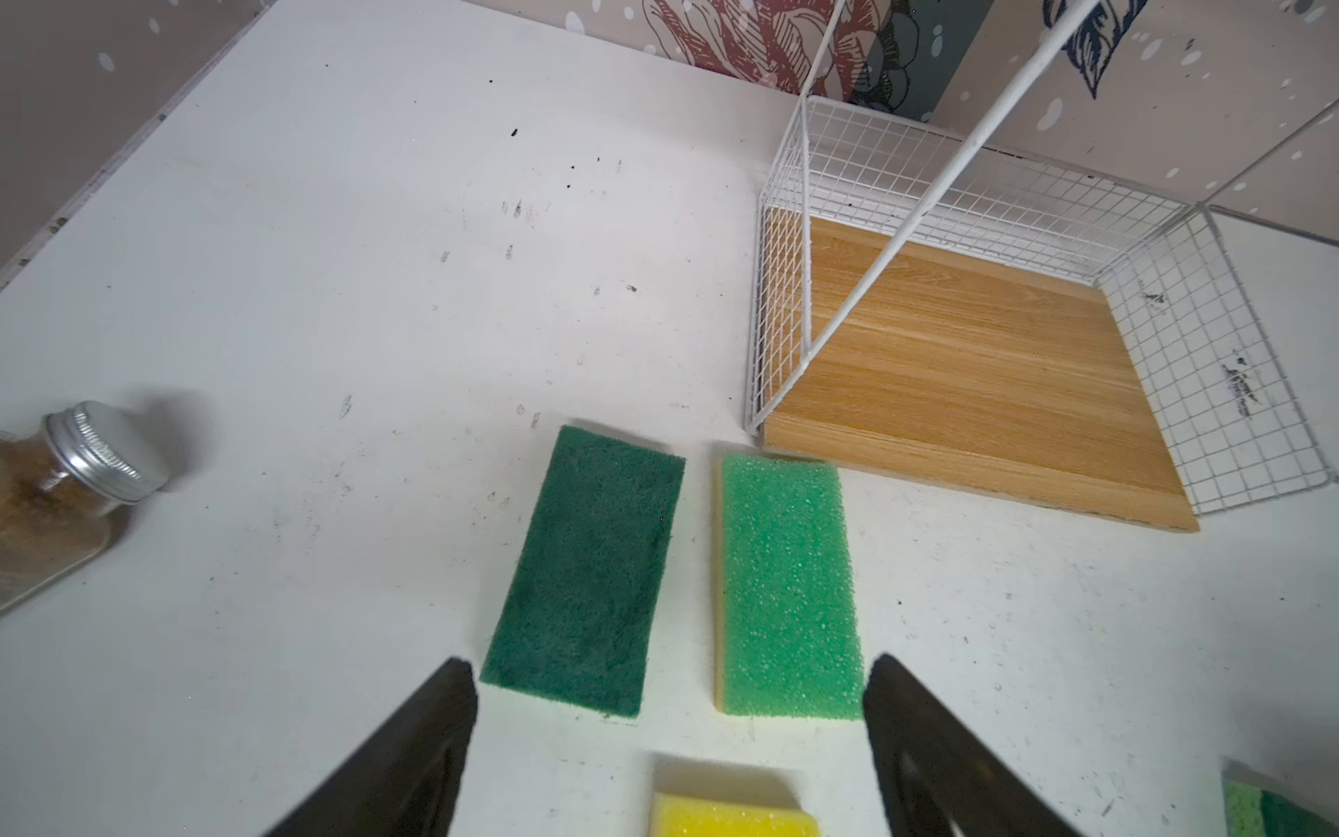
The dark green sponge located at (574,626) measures 6.5 centimetres across.
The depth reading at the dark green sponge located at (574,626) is 20.9 centimetres.
